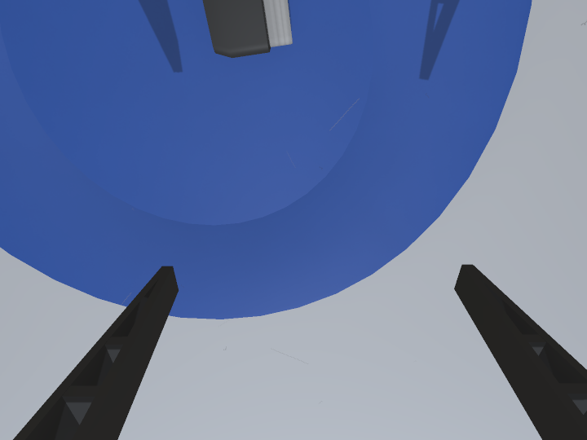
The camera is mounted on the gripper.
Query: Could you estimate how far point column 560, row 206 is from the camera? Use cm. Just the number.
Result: 18.1
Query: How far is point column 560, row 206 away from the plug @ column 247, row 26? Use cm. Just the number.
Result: 18.4
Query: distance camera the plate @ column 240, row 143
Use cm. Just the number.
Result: 15.5
